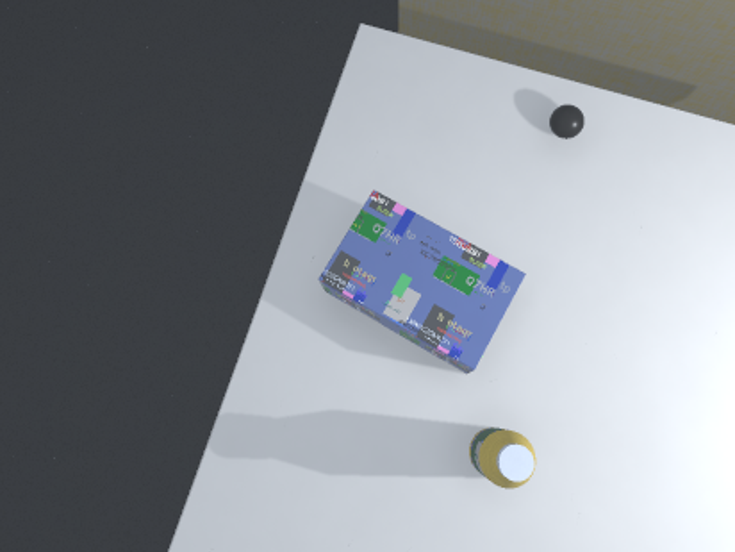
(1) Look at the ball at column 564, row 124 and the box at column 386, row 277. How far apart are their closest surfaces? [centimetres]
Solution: 18.1
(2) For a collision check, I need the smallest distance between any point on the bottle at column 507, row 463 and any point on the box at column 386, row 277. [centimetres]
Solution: 5.9
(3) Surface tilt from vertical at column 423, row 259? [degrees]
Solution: 90
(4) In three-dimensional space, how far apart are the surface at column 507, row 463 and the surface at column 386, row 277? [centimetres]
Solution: 21.0
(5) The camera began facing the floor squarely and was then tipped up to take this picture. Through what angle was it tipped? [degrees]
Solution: 12
